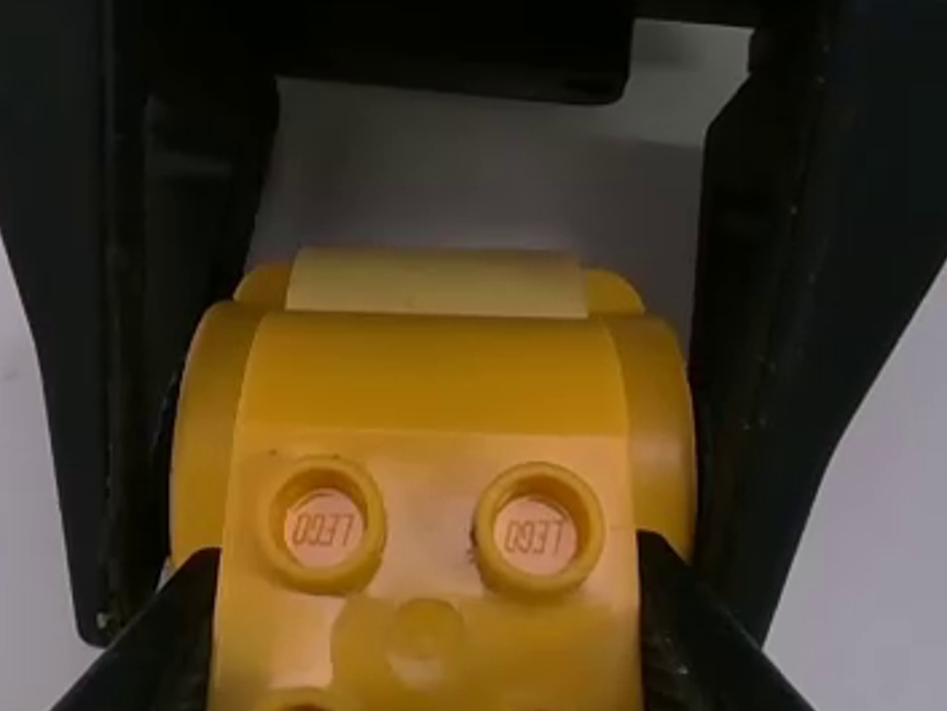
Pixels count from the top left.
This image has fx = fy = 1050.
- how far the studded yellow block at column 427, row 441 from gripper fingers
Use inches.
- Approximately 0.8in.
